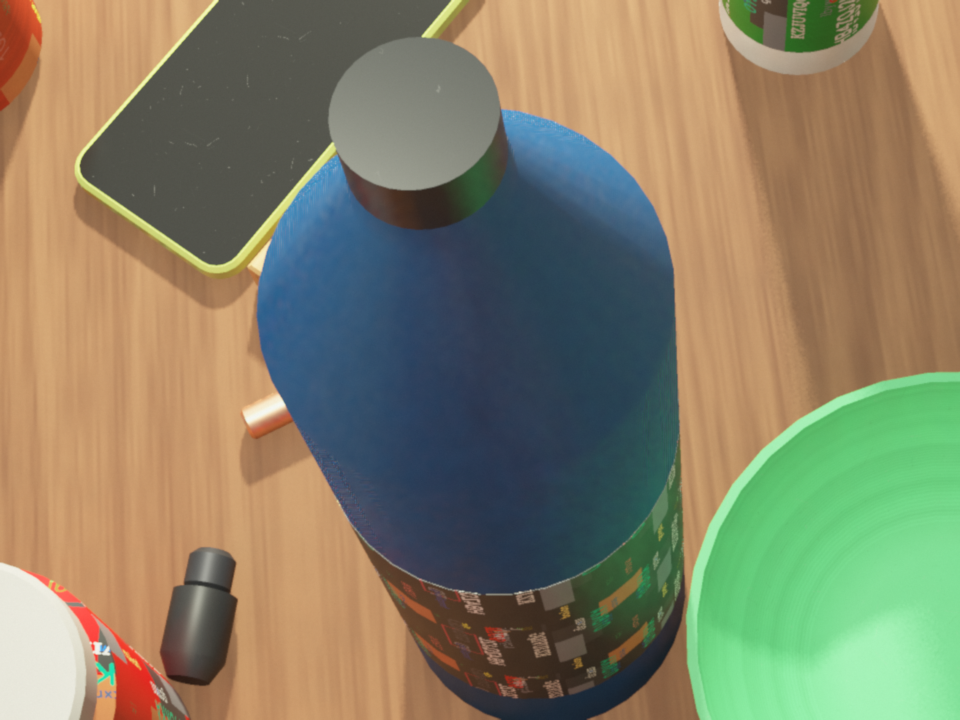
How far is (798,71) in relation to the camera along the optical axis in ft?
2.278

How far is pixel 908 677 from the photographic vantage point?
0.613 meters

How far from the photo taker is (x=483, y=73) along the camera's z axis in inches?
13.89

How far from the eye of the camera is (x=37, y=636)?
52.4 centimetres

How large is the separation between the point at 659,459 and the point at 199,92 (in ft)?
1.006

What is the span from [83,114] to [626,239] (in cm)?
36.3

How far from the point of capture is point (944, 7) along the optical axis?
27.57 inches

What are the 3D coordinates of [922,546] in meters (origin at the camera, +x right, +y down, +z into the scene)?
(0.137, 0.058, 0.627)

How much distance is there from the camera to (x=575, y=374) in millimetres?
397

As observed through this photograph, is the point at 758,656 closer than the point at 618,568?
No

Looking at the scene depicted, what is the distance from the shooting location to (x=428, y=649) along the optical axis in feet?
1.898

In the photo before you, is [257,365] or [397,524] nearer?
[397,524]

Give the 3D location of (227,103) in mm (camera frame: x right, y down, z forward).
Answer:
(-88, -89, 706)

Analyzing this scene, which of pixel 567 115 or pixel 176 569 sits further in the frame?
pixel 567 115

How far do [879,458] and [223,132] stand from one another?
0.250 m

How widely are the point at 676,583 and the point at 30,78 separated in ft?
1.019

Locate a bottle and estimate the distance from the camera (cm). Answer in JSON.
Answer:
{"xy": [488, 382], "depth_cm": 38.9}

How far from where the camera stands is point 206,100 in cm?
70.7
